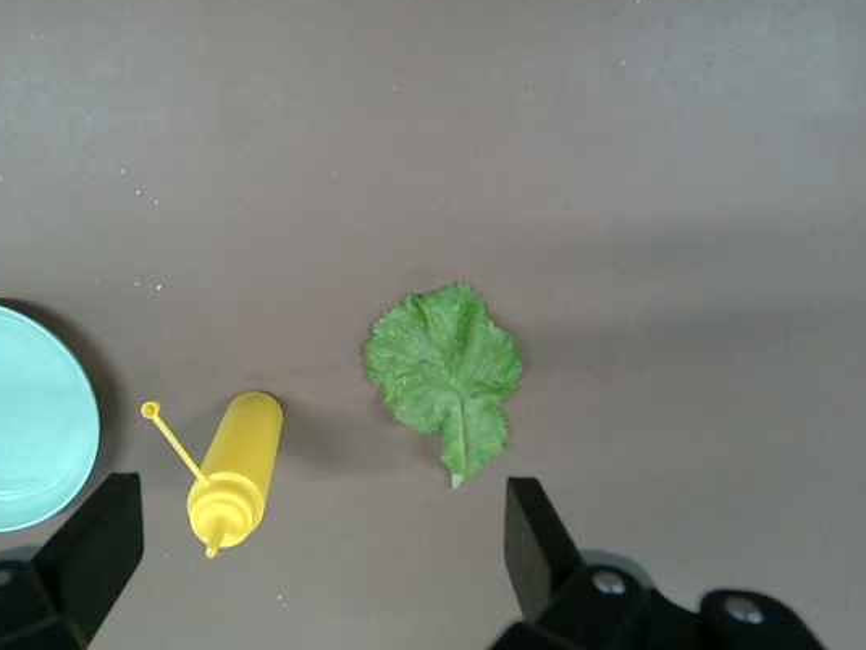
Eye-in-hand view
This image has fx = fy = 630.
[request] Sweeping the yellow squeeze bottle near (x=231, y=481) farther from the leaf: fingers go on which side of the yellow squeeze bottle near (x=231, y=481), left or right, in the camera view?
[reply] right
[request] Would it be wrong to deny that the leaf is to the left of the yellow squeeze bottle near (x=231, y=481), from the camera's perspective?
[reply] no
